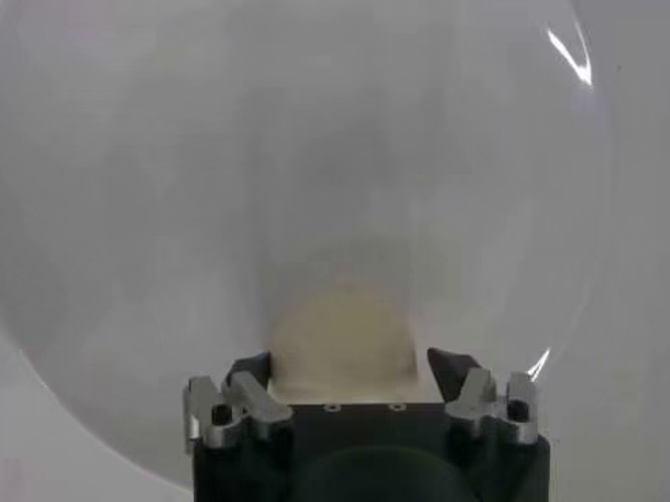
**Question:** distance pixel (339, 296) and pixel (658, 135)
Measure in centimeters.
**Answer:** 24.6 cm

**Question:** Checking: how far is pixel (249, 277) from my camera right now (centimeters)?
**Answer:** 22.3 cm

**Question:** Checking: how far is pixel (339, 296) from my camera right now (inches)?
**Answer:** 9.5 in

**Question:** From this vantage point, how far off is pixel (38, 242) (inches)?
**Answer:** 7.3 in

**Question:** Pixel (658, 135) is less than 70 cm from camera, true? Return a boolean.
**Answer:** True

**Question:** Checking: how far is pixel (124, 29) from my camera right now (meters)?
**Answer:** 0.188 m

